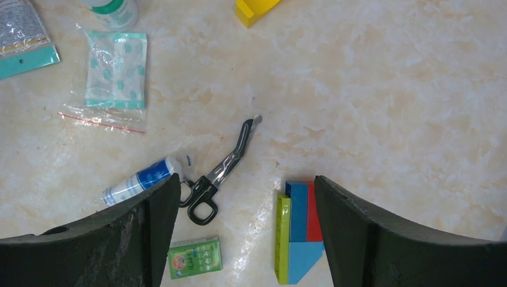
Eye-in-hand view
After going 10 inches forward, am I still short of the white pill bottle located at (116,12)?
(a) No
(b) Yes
(a) No
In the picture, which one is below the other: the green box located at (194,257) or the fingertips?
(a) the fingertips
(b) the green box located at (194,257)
(b) the green box located at (194,257)
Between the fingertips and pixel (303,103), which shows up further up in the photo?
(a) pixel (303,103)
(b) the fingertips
(a) pixel (303,103)
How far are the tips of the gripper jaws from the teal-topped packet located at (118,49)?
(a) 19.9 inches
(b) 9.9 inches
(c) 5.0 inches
(b) 9.9 inches
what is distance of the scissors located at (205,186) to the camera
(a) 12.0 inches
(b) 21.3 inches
(a) 12.0 inches
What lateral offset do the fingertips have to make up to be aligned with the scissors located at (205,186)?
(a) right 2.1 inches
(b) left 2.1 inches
(b) left 2.1 inches
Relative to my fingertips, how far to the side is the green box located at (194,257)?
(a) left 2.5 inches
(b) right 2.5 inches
(a) left 2.5 inches
